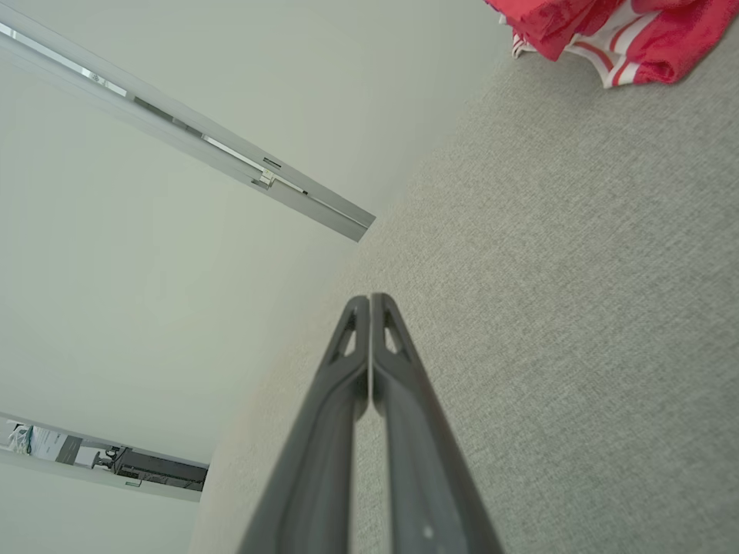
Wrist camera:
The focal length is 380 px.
<question>Report the depth value at point <292, 355>. In cm, please. Tell me briefly.</question>
<answer>50.3 centimeters from the camera.</answer>
<question>Report the depth value at point <97, 161>. In cm, please. Tell me briefly.</question>
<answer>70.5 centimeters from the camera.</answer>
<question>Report the depth value at point <187, 385>. In cm, please. Tell me briefly.</question>
<answer>108.4 centimeters from the camera.</answer>
<question>Report the depth value at point <31, 265>. In cm, please. Tell me briefly.</question>
<answer>81.0 centimeters from the camera.</answer>
<question>Report the depth value at point <143, 389>. In cm, please. Tell me briefly.</question>
<answer>107.2 centimeters from the camera.</answer>
<question>Report the depth value at point <179, 512>. In cm, please. Tell me briefly.</question>
<answer>96.7 centimeters from the camera.</answer>
